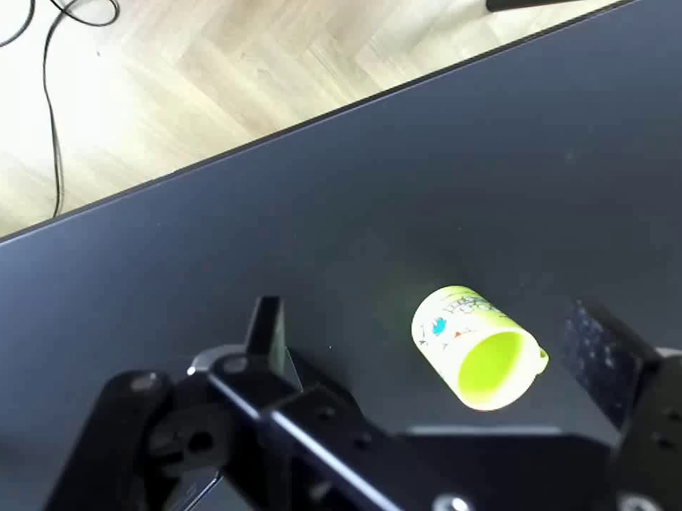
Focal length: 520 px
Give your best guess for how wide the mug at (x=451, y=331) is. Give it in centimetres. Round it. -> 8 cm
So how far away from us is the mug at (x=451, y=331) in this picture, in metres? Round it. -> 0.48 m
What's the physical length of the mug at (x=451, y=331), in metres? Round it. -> 0.13 m
